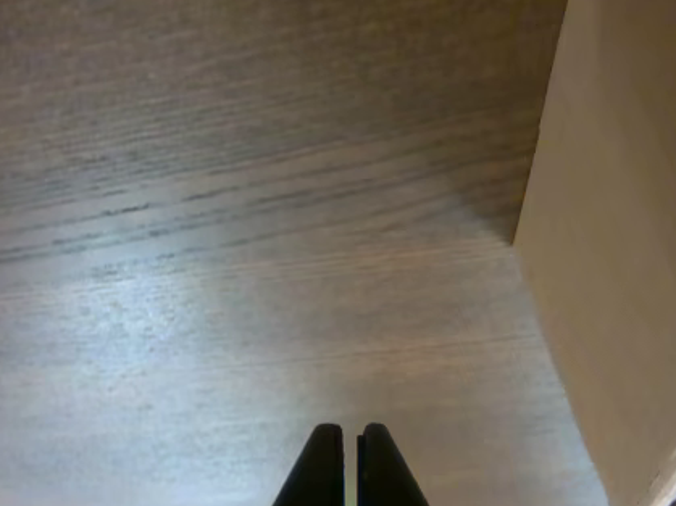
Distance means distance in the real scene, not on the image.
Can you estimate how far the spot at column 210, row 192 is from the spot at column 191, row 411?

12.3 centimeters

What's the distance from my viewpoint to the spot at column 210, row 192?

17.5 centimeters

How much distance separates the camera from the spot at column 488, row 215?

17.5 centimeters

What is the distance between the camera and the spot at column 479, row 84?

14.9 centimeters

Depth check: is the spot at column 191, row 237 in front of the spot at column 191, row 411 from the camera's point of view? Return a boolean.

True

